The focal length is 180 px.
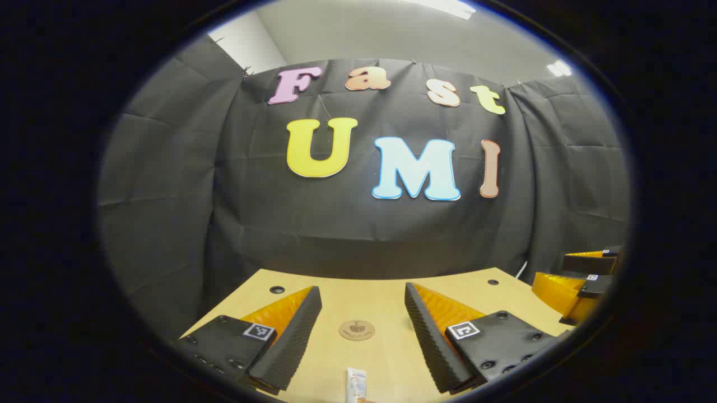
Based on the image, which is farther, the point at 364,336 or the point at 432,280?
the point at 432,280

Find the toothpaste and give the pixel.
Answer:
(357, 385)

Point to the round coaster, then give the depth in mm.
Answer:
(357,329), 405 mm

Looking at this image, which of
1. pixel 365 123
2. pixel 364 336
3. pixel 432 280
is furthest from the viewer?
pixel 365 123

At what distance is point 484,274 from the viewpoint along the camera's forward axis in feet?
2.221

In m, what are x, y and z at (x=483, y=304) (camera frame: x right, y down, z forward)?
(0.445, 0.409, 0.440)

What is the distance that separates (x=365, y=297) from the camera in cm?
59.7

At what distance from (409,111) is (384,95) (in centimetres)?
18.3

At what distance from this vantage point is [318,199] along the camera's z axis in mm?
801

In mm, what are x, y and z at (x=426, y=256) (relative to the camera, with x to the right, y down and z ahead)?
(317, 278, 789)

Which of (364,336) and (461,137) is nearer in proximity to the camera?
(364,336)

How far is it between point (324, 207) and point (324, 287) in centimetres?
40.2

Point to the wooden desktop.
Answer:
(386, 358)

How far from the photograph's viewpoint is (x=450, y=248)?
789 mm

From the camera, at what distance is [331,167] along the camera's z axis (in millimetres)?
812

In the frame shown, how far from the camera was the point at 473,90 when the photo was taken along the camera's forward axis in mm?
793

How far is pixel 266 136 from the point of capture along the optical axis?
0.818 m

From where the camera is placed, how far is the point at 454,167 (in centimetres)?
79.8

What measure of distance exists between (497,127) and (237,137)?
1622 millimetres

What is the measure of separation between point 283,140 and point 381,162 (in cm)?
52.0
